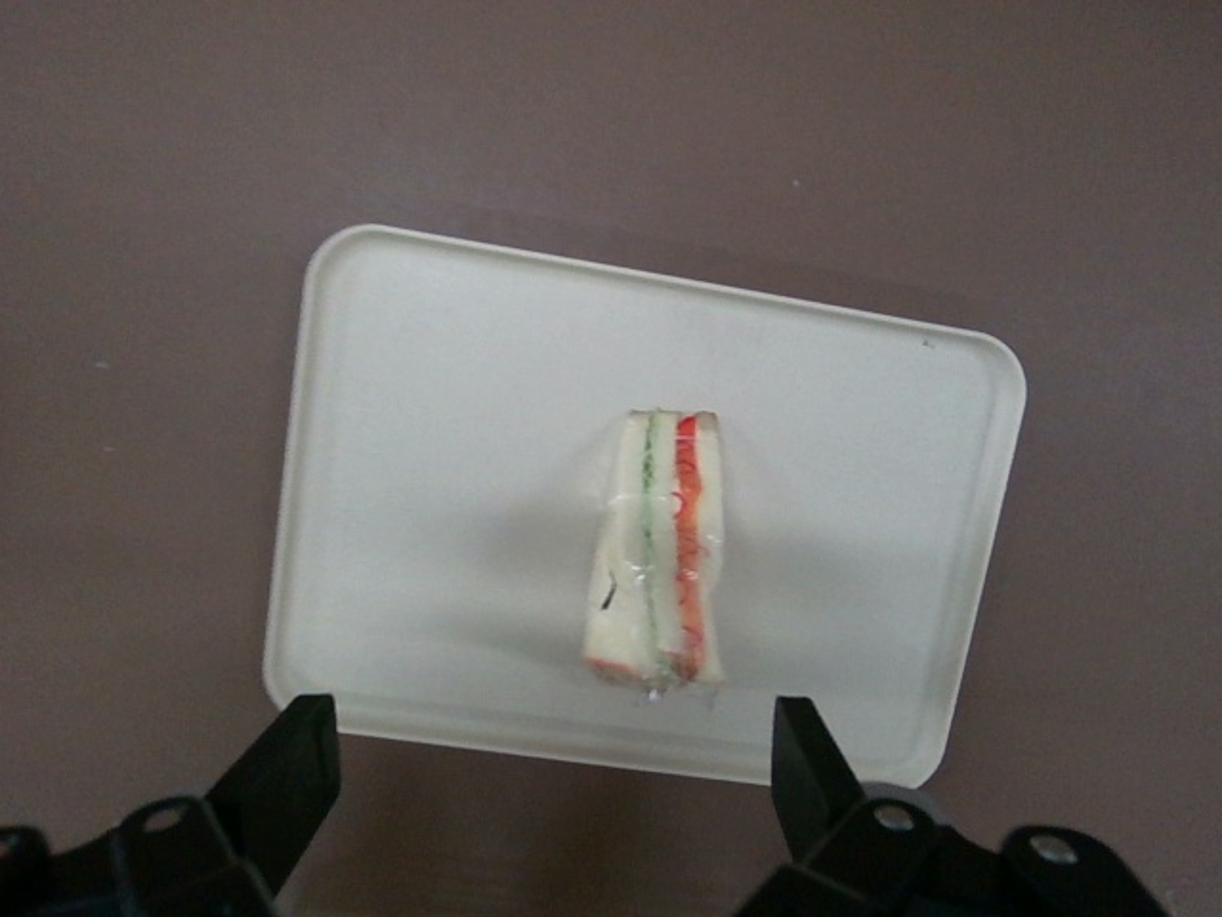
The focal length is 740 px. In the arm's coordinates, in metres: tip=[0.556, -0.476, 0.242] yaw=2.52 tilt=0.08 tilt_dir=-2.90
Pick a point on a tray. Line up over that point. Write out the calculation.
Tray: pixel (468, 377)
Going straight down, the gripper lands at: (568, 521)
Offset right in the picture ≈ -0.050 m
Offset up in the picture ≈ 0.076 m
Picture right, in the arm's axes = (cos(yaw), sin(yaw)) = (cos(2.52), sin(2.52)) = (-0.813, 0.582)
Picture up, in the arm's axes = (-sin(yaw), cos(yaw)) = (-0.582, -0.813)
Move = offset right * picture right + offset up * picture up = -0.050 * (-0.813, 0.582) + 0.076 * (-0.582, -0.813) = (-0.004, -0.091) m
Goal = tip + move = (0.556, -0.476) + (-0.004, -0.091) = (0.552, -0.567) m
Distance to move = sqrt((-0.004)^2 + (-0.091)^2) = 0.091 m
Lined up before moving (within 0.02 m)? 0.091 >= 0.02, so no
